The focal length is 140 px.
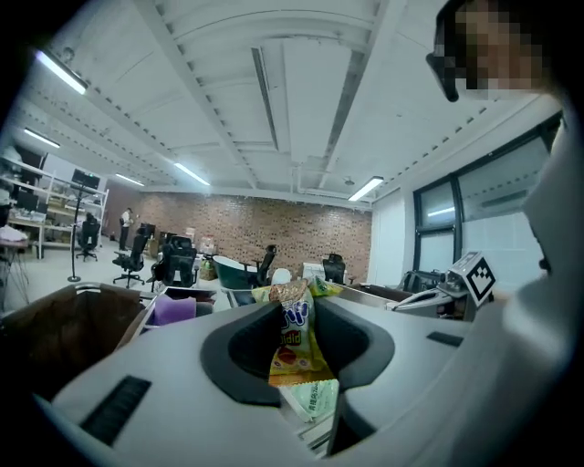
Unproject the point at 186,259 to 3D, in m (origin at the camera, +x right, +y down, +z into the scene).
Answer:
(-1.543, 0.412, 1.672)

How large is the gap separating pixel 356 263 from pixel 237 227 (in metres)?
3.301

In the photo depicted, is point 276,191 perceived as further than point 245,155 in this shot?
Yes

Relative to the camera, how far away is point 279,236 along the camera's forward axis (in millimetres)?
3510

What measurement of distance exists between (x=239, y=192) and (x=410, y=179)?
153.85 inches

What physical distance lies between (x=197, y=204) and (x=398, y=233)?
5.129 metres

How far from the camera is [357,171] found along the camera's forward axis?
2.559 m

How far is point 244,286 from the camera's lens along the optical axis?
258.4 cm

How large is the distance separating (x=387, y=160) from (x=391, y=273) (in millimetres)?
2203

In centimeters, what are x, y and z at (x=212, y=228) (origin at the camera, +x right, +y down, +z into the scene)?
(-225.5, -6.9, 348.2)

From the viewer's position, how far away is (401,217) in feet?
7.819

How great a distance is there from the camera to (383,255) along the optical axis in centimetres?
284.5

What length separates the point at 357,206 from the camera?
136.04 inches

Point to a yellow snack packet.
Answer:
(294,340)

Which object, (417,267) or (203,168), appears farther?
(203,168)

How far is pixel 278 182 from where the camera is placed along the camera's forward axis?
3.545 m

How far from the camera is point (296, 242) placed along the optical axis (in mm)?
3499

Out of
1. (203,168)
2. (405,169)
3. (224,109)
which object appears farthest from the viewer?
(203,168)
